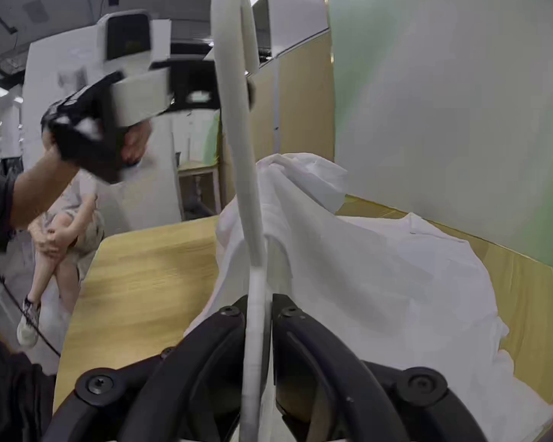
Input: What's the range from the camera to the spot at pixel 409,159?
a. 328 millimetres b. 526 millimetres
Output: b
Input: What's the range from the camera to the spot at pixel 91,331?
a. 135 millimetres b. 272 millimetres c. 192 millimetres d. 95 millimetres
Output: c
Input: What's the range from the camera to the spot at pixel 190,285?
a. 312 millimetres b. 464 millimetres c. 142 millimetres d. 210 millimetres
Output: a
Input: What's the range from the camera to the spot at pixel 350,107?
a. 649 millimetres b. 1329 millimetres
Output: a
